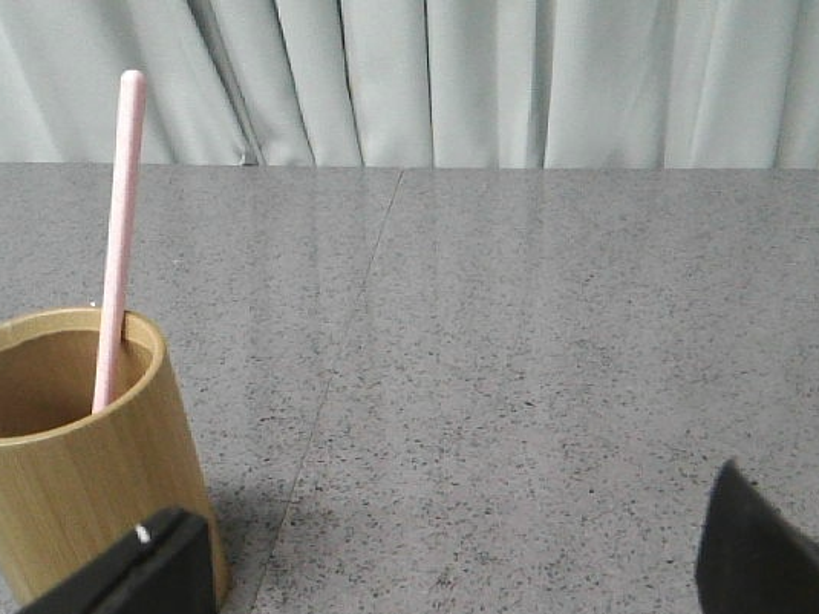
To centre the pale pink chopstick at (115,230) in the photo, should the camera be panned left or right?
left

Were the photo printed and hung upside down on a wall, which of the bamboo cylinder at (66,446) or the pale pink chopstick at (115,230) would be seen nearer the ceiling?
the bamboo cylinder

